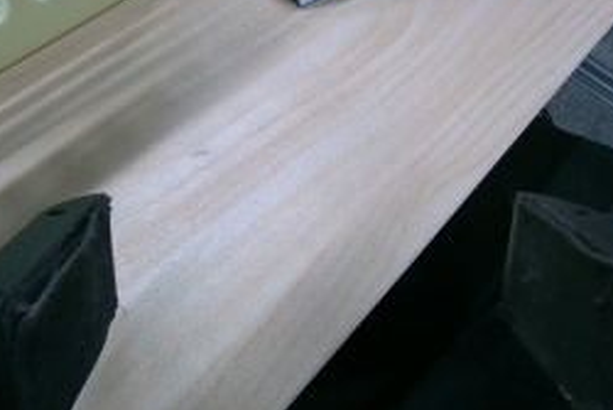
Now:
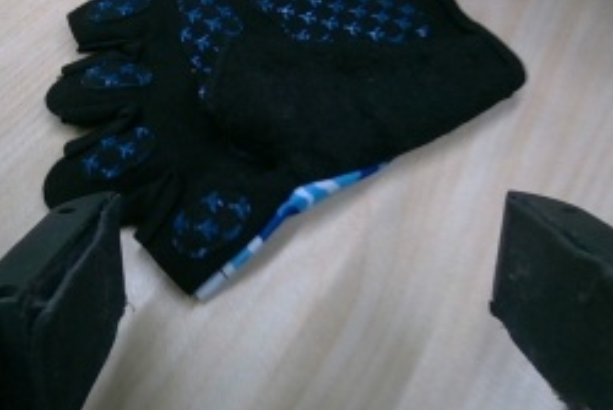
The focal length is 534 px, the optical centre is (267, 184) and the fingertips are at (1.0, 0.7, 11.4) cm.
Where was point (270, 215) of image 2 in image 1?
out of view
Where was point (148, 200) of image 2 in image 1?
out of view
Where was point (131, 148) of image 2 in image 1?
out of view
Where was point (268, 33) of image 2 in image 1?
out of view
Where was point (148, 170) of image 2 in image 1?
out of view
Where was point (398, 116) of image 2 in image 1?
out of view
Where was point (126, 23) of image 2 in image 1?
out of view
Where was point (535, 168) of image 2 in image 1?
out of view
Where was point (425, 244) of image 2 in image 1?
[453, 17]
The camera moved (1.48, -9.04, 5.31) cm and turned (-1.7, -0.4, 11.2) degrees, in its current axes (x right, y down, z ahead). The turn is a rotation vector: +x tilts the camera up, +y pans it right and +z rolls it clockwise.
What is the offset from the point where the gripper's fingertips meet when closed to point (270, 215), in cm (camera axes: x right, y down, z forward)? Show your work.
In image 1: out of view, so can't triangulate
Estimated depth ~ 11.9 cm
Right of the camera = (x - centre x) * depth / focal length = (270 - 267) * 11.9 / 534 = 0.1 cm
Down from the camera = (y - centre y) * depth / focal length = (215 - 184) * 11.9 / 534 = 0.7 cm
Offset = (right, down, depth) - fingertips = (0.1, 0.7, 11.9) - (1.0, 0.7, 11.4) = (-0.9, 0.0, 0.5) cm
Between the fingers? maybe
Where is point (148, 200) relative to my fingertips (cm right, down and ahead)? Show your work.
In image 1: out of view, so can't triangulate
Estimated depth ~ 12.4 cm
Right of the camera = (x - centre x) * depth / focal length = (148 - 267) * 12.4 / 534 = -2.8 cm
Down from the camera = (y - centre y) * depth / focal length = (200 - 184) * 12.4 / 534 = 0.4 cm
Offset = (right, down, depth) - fingertips = (-2.8, 0.4, 12.4) - (1.0, 0.7, 11.4) = (-3.8, -0.3, 1.0) cm
Between the fingers? maybe
